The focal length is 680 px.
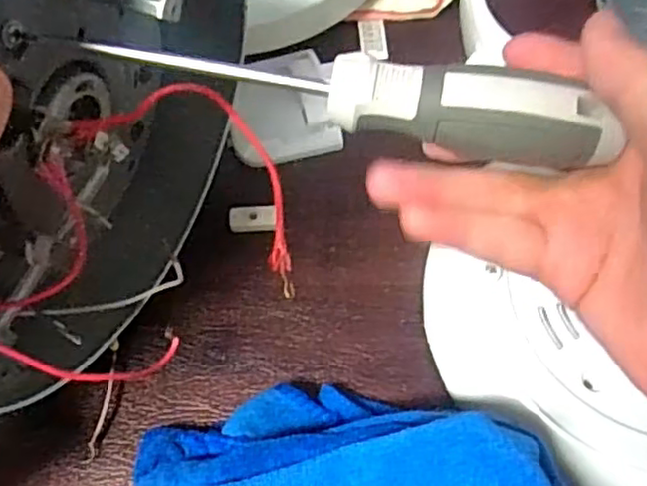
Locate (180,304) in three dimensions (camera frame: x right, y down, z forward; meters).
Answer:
(-0.071, 0.030, 0.336)

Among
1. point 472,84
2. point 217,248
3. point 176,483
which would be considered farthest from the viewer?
point 217,248

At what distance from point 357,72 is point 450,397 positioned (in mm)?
170

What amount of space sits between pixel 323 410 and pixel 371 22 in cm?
24.9

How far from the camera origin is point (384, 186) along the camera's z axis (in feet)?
0.674

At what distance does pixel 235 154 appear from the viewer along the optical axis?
1.236 feet

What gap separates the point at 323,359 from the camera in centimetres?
32.6

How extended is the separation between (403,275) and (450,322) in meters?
0.036

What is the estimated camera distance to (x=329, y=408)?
0.965 ft

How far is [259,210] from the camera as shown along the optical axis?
359 mm

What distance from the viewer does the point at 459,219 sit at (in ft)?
0.677

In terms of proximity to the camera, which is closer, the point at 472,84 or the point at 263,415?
the point at 472,84

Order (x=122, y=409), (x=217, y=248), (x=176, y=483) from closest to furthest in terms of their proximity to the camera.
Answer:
(x=176, y=483) < (x=122, y=409) < (x=217, y=248)

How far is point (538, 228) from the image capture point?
20.8 centimetres

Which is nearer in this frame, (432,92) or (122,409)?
(432,92)

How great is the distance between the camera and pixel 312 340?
1.082ft

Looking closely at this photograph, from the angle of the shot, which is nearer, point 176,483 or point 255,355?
point 176,483

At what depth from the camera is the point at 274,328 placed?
1.090ft

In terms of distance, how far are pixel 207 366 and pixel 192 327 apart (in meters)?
0.022

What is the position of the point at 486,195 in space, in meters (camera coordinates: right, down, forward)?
(0.050, -0.015, 0.209)

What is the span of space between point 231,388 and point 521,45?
0.198m

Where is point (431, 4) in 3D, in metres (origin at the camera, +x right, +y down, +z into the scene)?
(0.067, -0.148, 0.421)

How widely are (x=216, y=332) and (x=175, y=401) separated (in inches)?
1.50
